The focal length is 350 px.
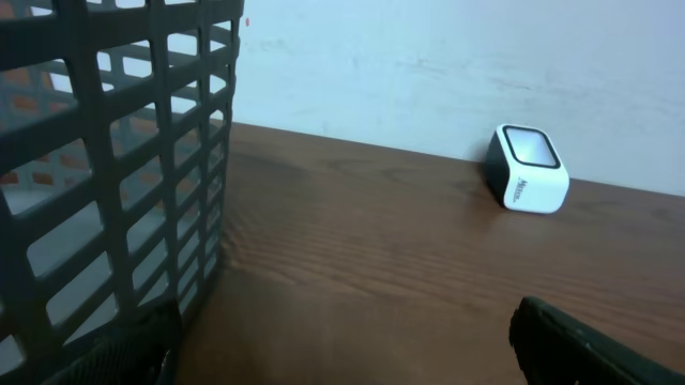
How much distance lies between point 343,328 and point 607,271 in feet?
1.075

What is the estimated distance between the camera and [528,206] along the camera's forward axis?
0.477 m

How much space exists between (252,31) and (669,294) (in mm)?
632

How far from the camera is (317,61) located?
0.540 metres

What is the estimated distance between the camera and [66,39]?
8.9 centimetres

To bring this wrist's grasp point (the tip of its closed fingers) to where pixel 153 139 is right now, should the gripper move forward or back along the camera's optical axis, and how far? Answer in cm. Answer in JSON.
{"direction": "forward", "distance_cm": 4.4}

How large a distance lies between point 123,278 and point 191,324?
13.9 cm

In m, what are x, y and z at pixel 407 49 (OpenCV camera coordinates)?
(0.094, -0.216, 0.522)

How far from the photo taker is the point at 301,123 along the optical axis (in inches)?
23.24

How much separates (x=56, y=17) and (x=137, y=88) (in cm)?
3.7

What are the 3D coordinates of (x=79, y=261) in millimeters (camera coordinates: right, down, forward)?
(-88, 23, 114)

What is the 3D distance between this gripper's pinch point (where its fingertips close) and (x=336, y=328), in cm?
19.9

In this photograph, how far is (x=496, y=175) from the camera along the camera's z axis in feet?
1.678

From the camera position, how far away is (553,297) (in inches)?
13.66

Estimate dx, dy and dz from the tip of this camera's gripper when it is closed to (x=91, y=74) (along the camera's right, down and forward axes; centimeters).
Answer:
(-7.2, -6.8, 0.5)

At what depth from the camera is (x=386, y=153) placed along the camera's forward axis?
57.4cm

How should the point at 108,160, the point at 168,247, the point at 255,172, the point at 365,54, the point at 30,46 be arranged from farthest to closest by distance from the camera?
the point at 365,54 → the point at 255,172 → the point at 168,247 → the point at 108,160 → the point at 30,46

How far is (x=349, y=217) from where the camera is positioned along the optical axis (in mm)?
409

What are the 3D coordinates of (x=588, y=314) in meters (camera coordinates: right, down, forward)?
(0.237, 0.118, 0.334)

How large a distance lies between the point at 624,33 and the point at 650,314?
39.7cm

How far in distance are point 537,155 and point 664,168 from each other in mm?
308

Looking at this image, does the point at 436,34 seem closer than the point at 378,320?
No

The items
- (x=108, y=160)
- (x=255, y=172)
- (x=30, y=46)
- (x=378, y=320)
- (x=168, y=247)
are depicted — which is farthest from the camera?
(x=255, y=172)

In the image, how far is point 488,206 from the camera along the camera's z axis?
47.9 centimetres

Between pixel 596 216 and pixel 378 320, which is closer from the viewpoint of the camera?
pixel 378 320

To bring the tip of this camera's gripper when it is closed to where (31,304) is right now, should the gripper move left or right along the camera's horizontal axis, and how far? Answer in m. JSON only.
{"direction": "left", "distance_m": 0.089}

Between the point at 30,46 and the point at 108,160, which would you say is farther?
the point at 108,160
